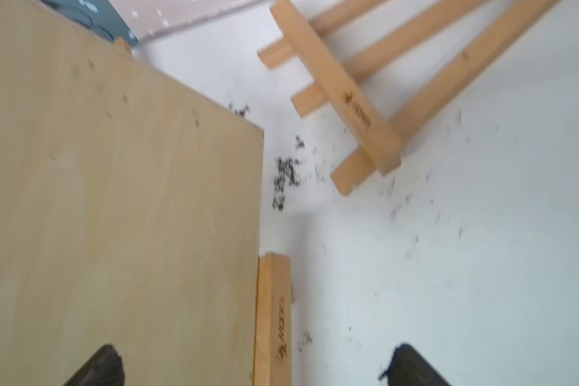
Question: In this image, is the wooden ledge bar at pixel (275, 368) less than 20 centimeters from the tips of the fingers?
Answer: yes

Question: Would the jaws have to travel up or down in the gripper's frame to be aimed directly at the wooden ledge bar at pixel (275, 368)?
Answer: down

